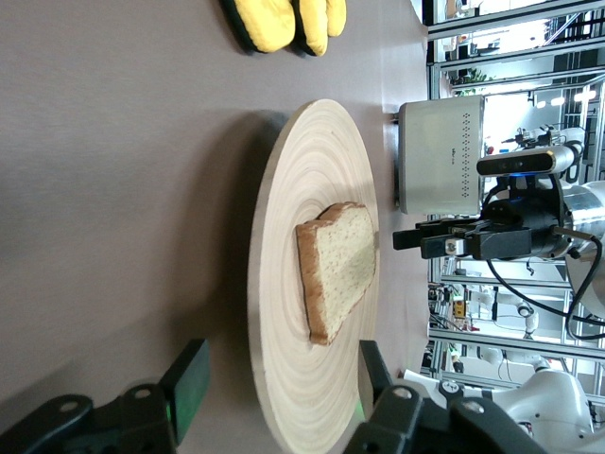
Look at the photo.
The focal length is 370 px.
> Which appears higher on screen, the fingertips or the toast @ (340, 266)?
the toast @ (340, 266)
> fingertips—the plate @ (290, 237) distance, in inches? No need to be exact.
approx. 6 in
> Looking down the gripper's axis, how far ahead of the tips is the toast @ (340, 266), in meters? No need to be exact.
approx. 0.20 m
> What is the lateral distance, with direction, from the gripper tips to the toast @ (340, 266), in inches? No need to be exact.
right by 2 in
